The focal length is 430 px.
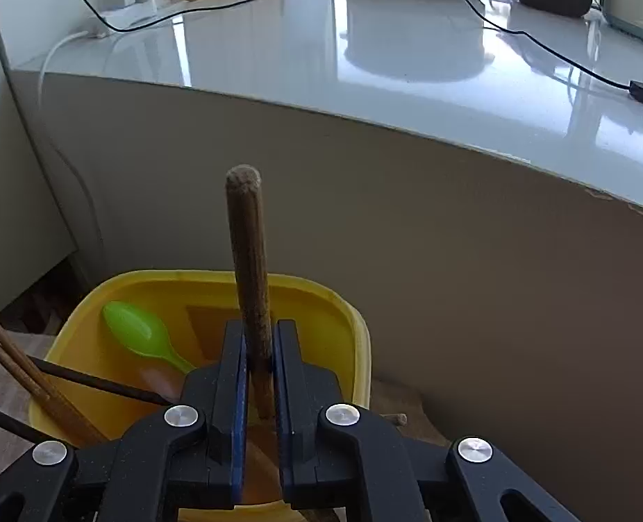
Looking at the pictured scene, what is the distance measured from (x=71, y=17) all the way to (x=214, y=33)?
9.46 inches

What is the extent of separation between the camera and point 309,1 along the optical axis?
0.501 metres

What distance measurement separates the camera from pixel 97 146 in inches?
14.61

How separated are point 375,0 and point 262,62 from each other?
30.0cm

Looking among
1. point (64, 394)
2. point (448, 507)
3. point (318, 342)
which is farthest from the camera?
point (318, 342)

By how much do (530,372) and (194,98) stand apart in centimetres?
29.7

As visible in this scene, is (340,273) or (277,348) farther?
(340,273)

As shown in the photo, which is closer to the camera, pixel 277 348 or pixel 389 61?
pixel 277 348

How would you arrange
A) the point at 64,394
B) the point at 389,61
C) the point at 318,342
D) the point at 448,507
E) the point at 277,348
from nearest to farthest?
the point at 448,507, the point at 277,348, the point at 64,394, the point at 318,342, the point at 389,61

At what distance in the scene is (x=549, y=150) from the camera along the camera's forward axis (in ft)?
0.650

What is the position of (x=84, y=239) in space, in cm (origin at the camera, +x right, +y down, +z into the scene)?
(-33.9, -2.6, 54.8)

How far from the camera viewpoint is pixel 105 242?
48.9 cm

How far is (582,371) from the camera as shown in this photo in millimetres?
237

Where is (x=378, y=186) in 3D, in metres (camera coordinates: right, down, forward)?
(0.033, -0.042, 0.240)

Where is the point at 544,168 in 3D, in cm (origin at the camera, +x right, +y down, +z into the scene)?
(11.0, -4.2, 18.6)

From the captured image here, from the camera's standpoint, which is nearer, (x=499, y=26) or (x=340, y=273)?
(x=340, y=273)

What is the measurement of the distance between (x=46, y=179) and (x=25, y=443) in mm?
404

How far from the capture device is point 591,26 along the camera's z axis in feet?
1.539

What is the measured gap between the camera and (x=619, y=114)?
237 mm

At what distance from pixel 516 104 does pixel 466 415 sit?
23.8cm

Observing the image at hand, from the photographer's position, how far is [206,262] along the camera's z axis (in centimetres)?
38.3

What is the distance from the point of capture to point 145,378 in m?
0.206

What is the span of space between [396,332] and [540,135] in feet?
0.550
